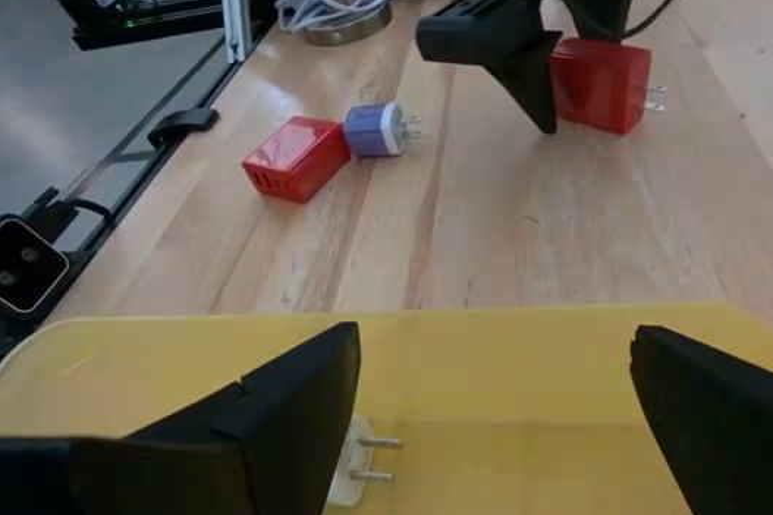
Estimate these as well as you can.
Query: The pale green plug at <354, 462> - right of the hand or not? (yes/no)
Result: no
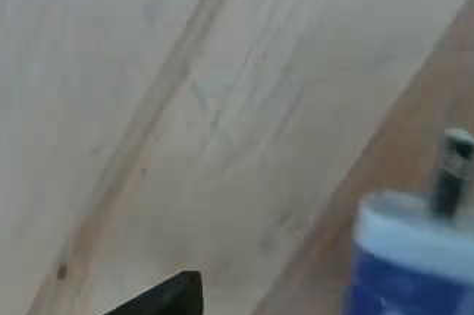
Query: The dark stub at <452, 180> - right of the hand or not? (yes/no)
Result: yes
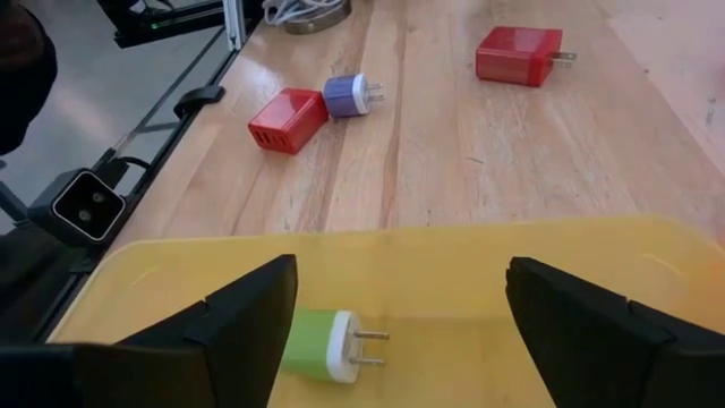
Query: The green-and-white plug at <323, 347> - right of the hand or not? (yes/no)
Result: no
